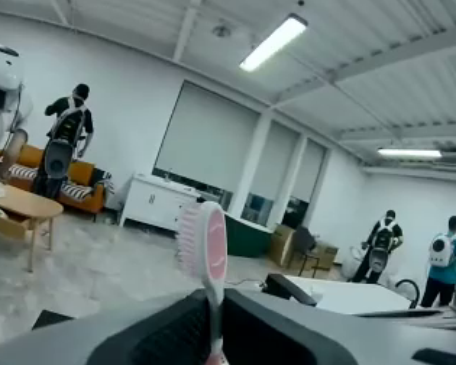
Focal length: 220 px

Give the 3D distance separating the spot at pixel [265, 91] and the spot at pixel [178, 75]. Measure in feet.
approximately 5.0 feet
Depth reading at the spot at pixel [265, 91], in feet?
approximately 12.2 feet
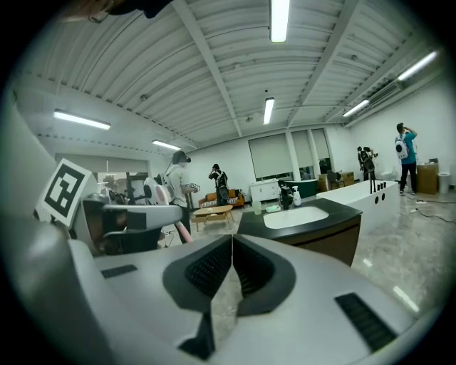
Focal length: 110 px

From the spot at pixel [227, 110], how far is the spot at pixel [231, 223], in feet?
approximately 9.4 feet
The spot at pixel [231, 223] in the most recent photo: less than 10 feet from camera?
yes
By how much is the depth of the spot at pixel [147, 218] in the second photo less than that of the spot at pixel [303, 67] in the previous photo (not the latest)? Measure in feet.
8.5 feet
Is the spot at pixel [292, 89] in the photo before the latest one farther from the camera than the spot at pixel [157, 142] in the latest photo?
yes
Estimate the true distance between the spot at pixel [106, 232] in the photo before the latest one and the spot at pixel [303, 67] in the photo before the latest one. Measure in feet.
approximately 10.9 feet
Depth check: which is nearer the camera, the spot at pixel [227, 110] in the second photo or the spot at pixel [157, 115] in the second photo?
the spot at pixel [157, 115] in the second photo
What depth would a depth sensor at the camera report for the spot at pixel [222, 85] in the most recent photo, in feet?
approximately 4.9 feet
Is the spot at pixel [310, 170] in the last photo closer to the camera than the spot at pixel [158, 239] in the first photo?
no
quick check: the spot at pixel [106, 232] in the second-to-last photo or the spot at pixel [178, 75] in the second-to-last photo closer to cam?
the spot at pixel [106, 232] in the second-to-last photo
